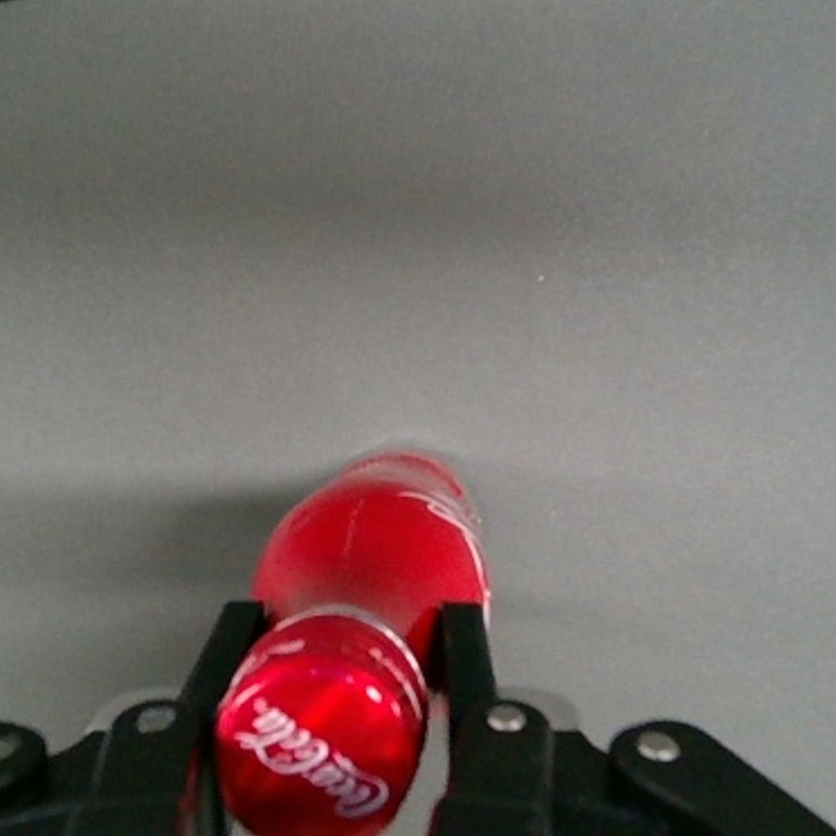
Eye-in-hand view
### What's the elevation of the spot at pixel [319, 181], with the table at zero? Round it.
~0 in

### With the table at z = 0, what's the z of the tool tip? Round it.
~6 in

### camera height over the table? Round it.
~12 in

